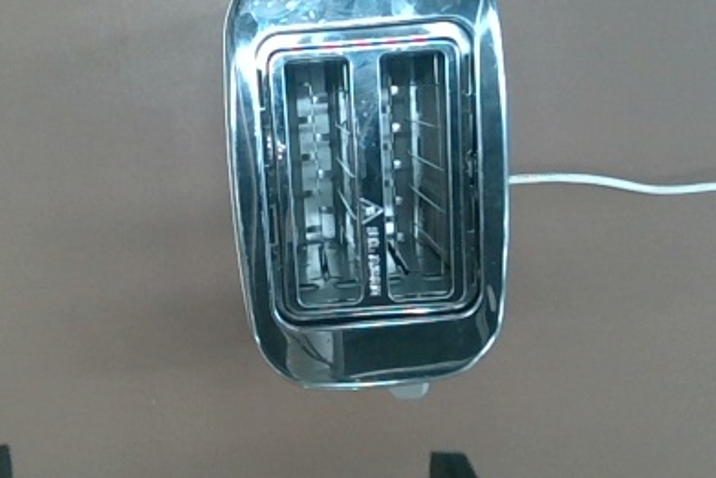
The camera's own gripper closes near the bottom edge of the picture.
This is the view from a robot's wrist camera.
Relative to where the hand is now, is the toaster at (367, 162) left or right?
Answer: right
find the forward offset of the toaster at (367, 162) from the fingertips along the gripper's axis
(Unit: cm)
Answer: 23.7 centimetres
Wrist camera view: which way, up or down, to aim the gripper at the toaster at (367, 162)?
Answer: up
